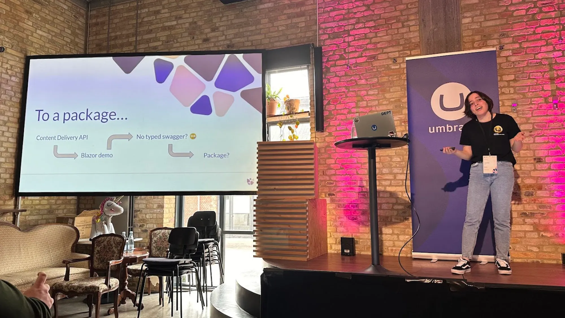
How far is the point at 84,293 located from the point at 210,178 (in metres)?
2.04

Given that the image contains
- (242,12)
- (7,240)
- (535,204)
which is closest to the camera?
(535,204)

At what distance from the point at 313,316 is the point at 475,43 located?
3712 mm

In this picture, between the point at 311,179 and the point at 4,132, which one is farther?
the point at 4,132

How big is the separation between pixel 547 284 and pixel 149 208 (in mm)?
5619

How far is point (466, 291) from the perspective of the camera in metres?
2.39

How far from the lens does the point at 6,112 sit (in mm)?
5789

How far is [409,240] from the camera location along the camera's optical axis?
4289 mm

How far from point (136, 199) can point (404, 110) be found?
15.1 feet

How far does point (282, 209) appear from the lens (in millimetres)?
4082

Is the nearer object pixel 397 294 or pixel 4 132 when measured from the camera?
pixel 397 294

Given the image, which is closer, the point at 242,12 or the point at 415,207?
the point at 415,207

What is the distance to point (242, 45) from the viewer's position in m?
5.90

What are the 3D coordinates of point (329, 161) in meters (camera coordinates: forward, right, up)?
(5.04, 0.63, -0.04)

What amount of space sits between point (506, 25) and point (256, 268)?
420cm

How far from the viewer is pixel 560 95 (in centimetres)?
413

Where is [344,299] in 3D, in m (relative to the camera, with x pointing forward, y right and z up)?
(2.58, 0.42, -0.96)

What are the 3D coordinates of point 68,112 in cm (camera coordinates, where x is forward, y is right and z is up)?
(565, -320, 69)

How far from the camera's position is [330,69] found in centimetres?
518

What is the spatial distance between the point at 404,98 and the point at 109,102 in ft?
13.7

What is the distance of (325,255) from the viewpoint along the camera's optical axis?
4.57m

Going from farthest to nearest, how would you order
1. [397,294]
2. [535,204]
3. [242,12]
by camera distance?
[242,12]
[535,204]
[397,294]

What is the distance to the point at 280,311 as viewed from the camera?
2703mm
